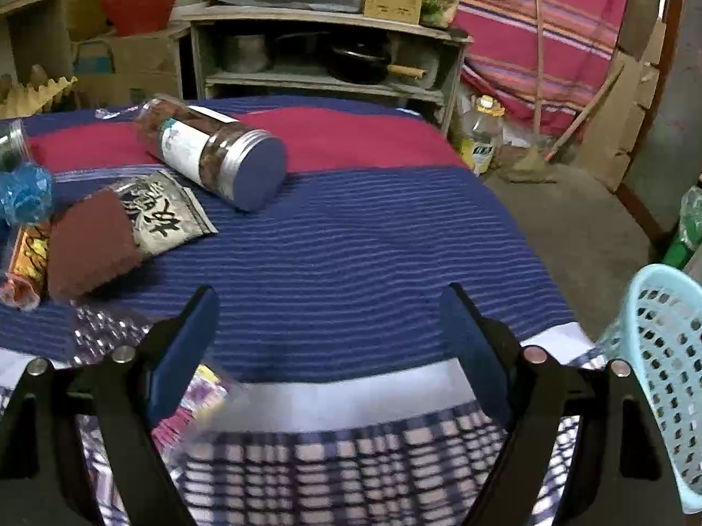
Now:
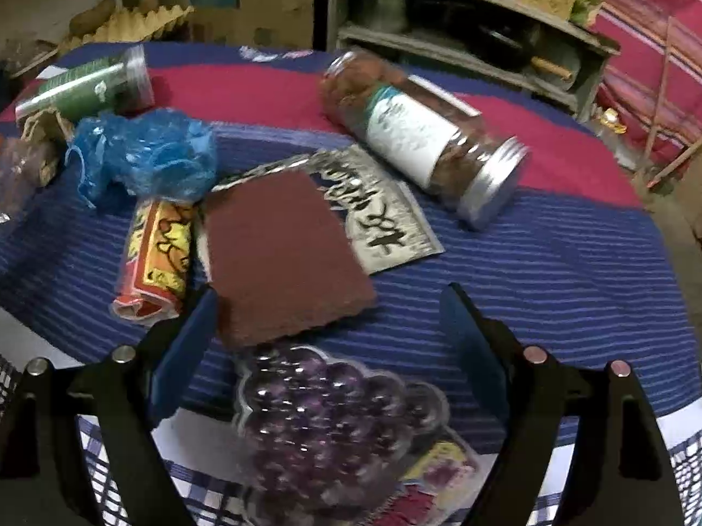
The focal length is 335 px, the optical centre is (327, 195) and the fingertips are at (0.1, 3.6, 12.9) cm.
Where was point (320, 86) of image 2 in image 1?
[138, 129]
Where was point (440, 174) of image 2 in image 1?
[206, 174]
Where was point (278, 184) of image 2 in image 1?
[95, 202]
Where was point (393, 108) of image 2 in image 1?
[172, 133]
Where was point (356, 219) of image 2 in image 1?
[144, 216]
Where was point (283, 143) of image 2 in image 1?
[114, 178]
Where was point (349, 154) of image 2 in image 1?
[154, 176]
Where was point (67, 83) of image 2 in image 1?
out of view
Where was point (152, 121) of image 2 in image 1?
[19, 173]
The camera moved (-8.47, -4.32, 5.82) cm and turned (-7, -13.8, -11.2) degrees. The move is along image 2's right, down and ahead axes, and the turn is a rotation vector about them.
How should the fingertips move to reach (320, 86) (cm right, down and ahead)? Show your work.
In image 1: (138, 129)
Lens distortion: too large to triangulate
Depth ≈ 23.4 cm
Right of the camera ≈ -0.5 cm
Down from the camera ≈ -7.9 cm
From the fingertips = (right, down, depth) − fingertips = (-0.5, -7.9, 23.4) − (0.1, 3.6, 12.9) = (-0.6, -11.5, 10.5) cm
Between the fingers? no
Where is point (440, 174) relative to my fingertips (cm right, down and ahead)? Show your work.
In image 1: (206, 174)
Lens distortion: too large to triangulate
Depth ≈ 17.3 cm
Right of the camera ≈ 6.1 cm
Down from the camera ≈ -1.1 cm
From the fingertips = (right, down, depth) − fingertips = (6.1, -1.1, 17.3) − (0.1, 3.6, 12.9) = (6.0, -4.7, 4.4) cm
Between the fingers? no
